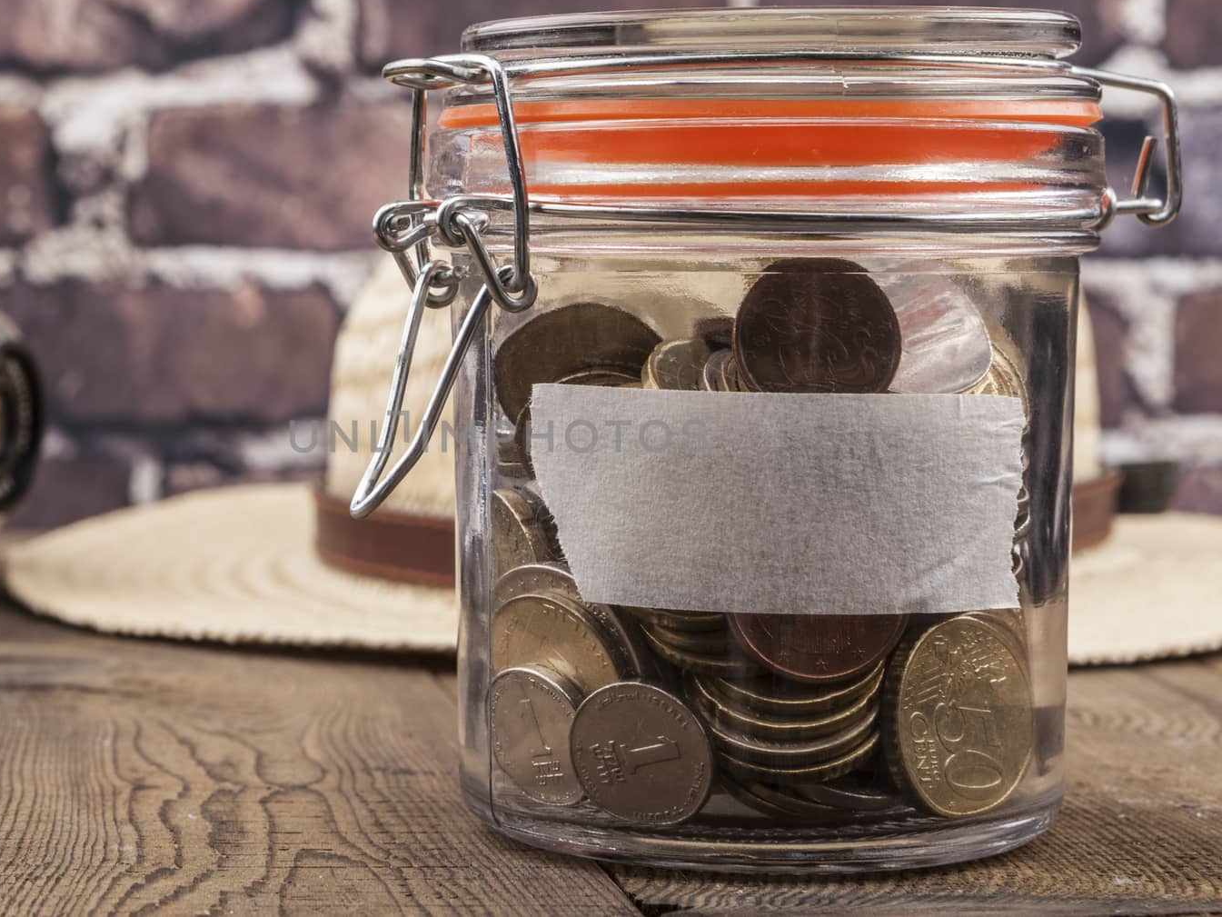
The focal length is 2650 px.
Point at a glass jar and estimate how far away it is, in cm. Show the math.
Location: (759, 422)
Edges: (759, 8), (759, 870)
Size in the image = 870 - 8 = 862 px
Real size ≈ 10.3 cm
Distance from the camera = focal length · real size / size in the image = 2650 · 10.3 / 862 = 31.7 cm
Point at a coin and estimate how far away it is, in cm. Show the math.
Location: (960, 715)
Edges: (958, 616), (962, 815)
Size in the image = √((962 - 958)² + (815 - 616)²) = 199 px
Real size ≈ 2.4 cm
Distance from the camera = focal length · real size / size in the image = 2650 · 2.4 / 199 = 32.0 cm
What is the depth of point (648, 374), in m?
0.32
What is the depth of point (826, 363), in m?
0.31
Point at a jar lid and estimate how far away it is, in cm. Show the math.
Location: (788, 107)
Edges: (444, 107), (1096, 114)
Size in the image = √((1096 - 444)² + (114 - 107)²) = 652 px
Real size ≈ 7.8 cm
Distance from the camera = focal length · real size / size in the image = 2650 · 7.8 / 652 = 31.7 cm
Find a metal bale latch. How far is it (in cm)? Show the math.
Location: (517, 277)
Edges: (383, 248), (1175, 103)
Size in the image = √((1175 - 383)² + (248 - 103)²) = 805 px
Real size ≈ 10.0 cm
Distance from the camera = focal length · real size / size in the image = 2650 · 10.0 / 805 = 32.9 cm
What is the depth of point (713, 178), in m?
0.32
